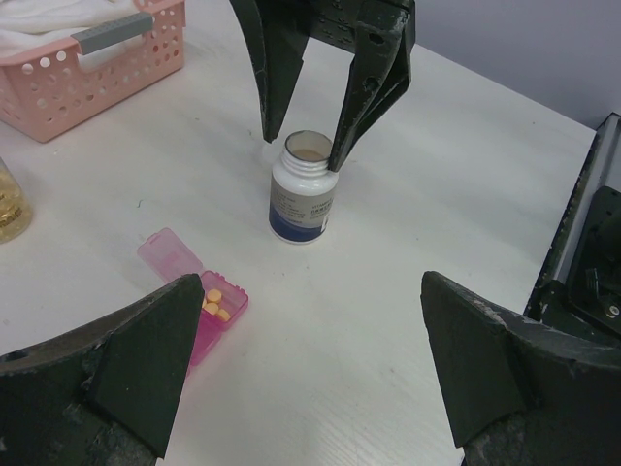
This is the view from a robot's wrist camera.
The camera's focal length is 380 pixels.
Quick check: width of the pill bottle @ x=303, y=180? 4.6 centimetres
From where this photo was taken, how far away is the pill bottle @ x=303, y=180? 26.4 centimetres
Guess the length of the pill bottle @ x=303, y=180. 9.0 centimetres
